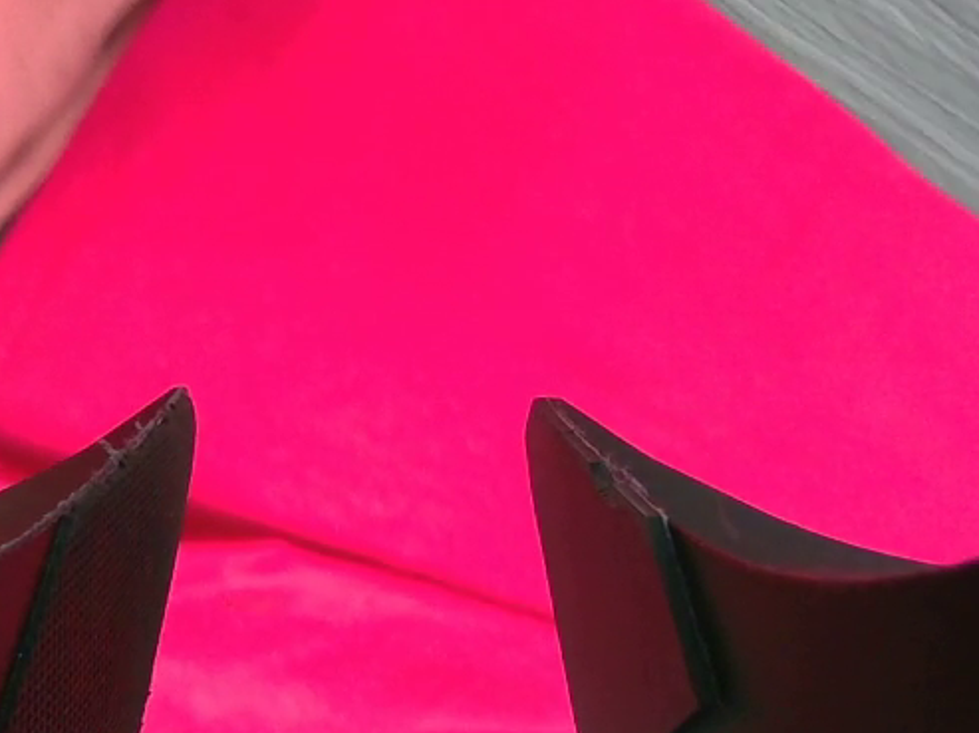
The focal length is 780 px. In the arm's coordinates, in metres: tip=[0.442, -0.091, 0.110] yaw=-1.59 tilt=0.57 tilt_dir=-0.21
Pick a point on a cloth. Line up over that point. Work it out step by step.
Cloth: pixel (425, 165)
Spot straight below the gripper: (332, 280)
Offset right in the image ≈ 0.027 m
Offset up in the image ≈ 0.035 m
Image right, in the arm's axes = (cos(yaw), sin(yaw)) = (cos(-1.59), sin(-1.59)) = (-0.019, -1.000)
Image up, in the arm's axes = (-sin(yaw), cos(yaw)) = (1.000, -0.019)
Move = offset right * image right + offset up * image up = 0.027 * (-0.019, -1.000) + 0.035 * (1.000, -0.019) = (0.034, -0.028) m
Goal = tip + move = (0.442, -0.091) + (0.034, -0.028) = (0.476, -0.119) m
Distance to move = sqrt(0.034^2 + (-0.028)^2) = 0.044 m
Lined up to begin with (within 0.02 m)? 0.044 >= 0.02, so no
